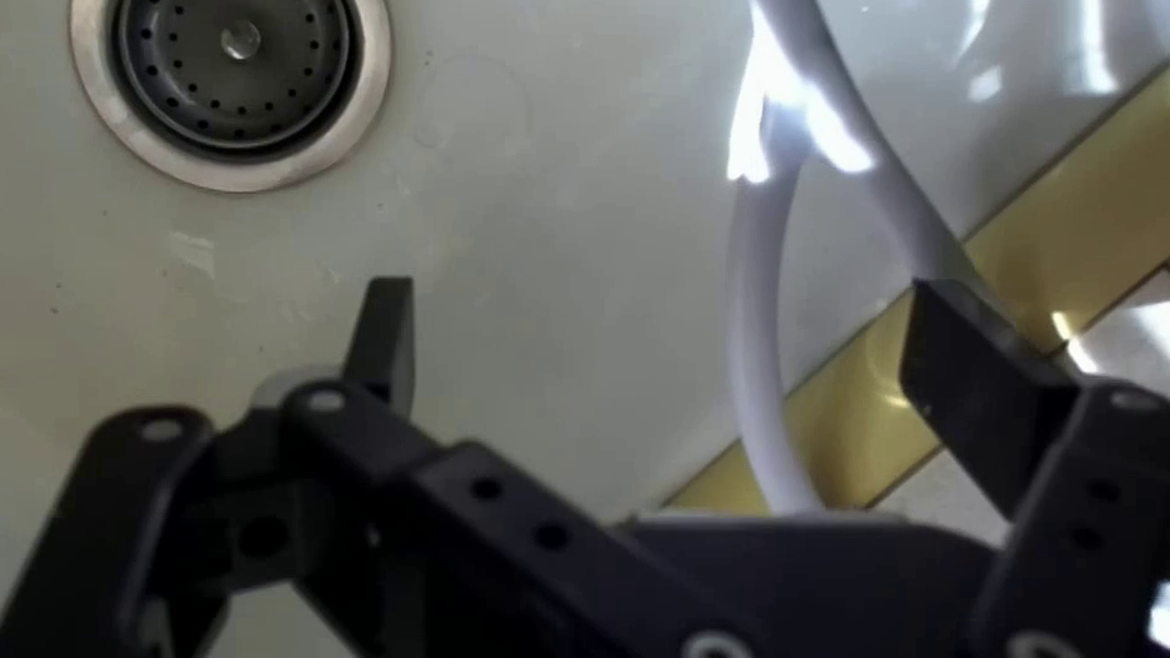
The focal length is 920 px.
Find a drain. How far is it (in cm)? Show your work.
Position in the image: (229, 11)
Endpoints: (73, 36), (389, 36)
Size in pixels = 389 - 73 = 316 px
True size ~ 10.9 cm
Distance = focal length * true size / size in pixels = 920 * 10.9 / 316 = 31.7 cm
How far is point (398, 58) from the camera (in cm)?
32.8
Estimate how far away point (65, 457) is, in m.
0.36
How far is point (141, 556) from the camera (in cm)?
8.7
